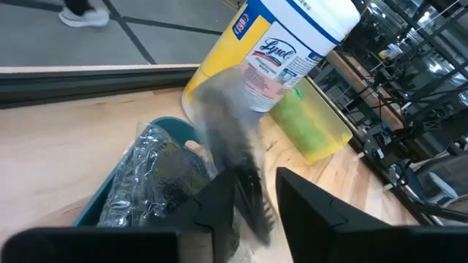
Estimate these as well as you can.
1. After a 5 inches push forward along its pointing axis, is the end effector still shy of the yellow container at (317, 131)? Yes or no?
yes
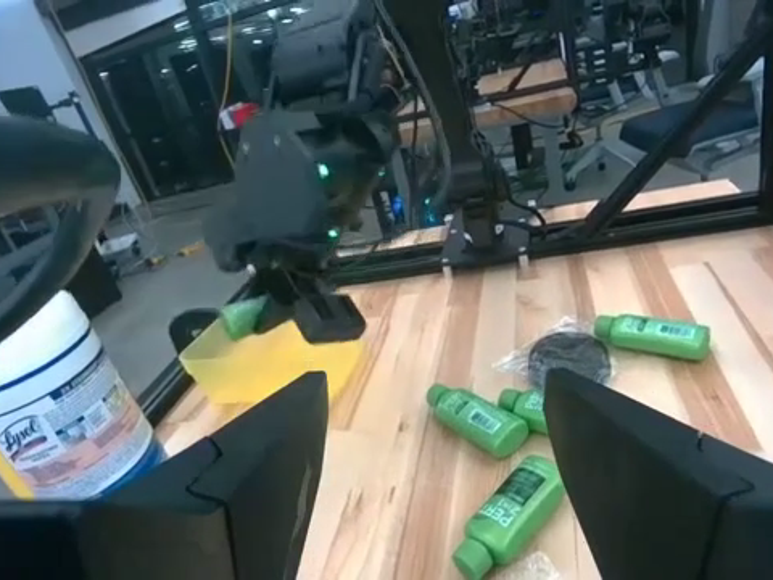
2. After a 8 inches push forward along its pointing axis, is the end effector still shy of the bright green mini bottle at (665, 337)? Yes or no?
yes
